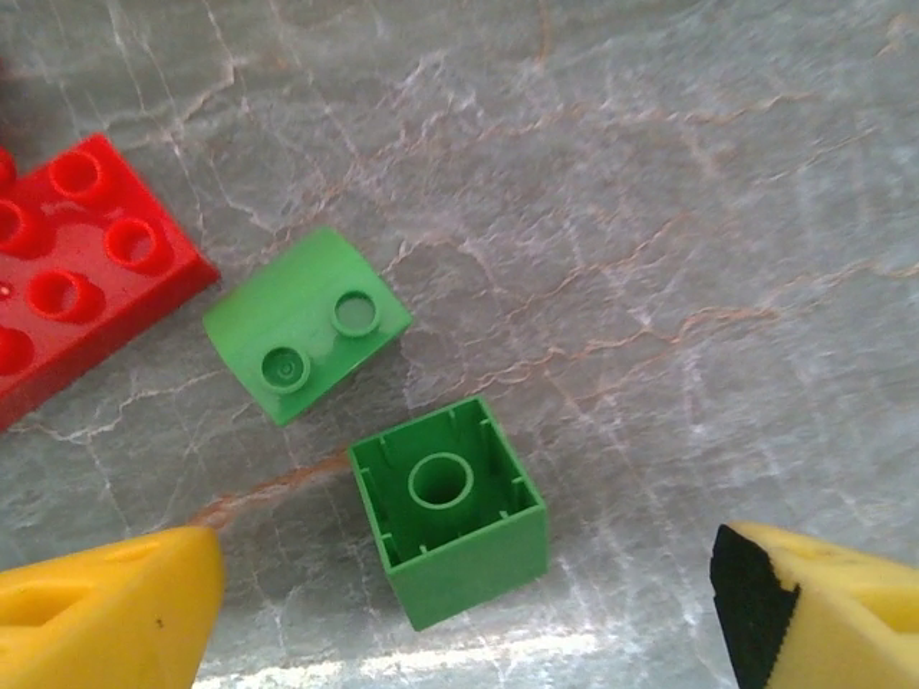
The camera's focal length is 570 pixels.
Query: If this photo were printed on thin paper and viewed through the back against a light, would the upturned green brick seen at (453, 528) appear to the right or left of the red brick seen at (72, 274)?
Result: left
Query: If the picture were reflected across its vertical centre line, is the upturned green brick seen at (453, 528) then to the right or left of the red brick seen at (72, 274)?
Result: left
